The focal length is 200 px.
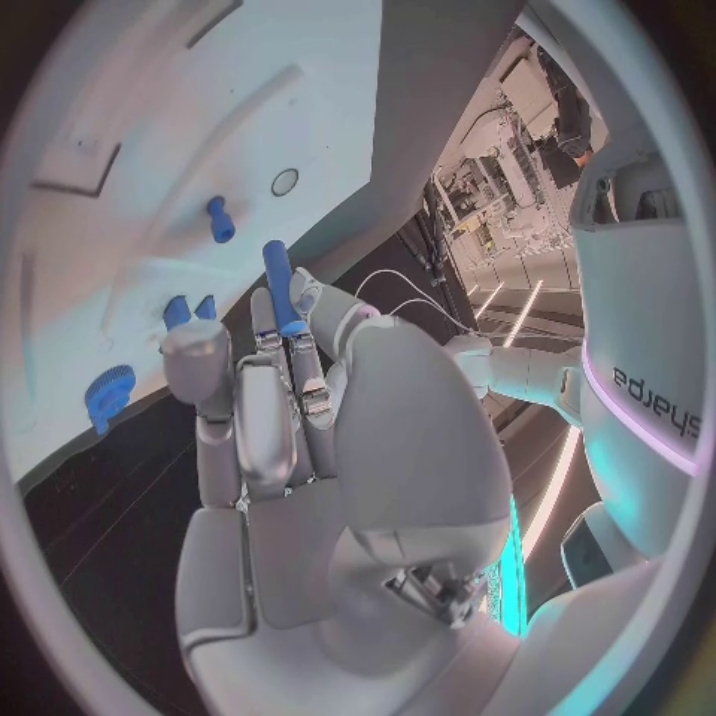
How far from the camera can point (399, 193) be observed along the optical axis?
30.3 centimetres

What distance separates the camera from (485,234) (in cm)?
269.9

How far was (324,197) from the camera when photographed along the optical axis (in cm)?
17.6

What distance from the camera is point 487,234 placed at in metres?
2.696

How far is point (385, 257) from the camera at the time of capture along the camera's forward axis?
0.618 m

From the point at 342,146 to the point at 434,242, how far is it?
57.1 centimetres

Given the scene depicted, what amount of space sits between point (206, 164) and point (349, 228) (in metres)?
0.276

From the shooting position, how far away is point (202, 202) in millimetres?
81

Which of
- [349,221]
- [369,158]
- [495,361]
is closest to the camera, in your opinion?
[369,158]

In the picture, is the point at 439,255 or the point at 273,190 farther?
the point at 439,255

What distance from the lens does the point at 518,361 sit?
0.324 meters

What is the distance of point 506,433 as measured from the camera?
2.754 m

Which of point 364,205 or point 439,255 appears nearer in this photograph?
point 364,205

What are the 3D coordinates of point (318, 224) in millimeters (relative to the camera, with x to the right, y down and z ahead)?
(-39, -129, 223)

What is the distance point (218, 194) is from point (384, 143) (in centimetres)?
15.7

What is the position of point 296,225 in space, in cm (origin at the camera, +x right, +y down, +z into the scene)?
(-5.7, -10.9, 18.8)

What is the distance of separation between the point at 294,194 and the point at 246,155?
0.213 feet

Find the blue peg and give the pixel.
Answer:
(281, 278)
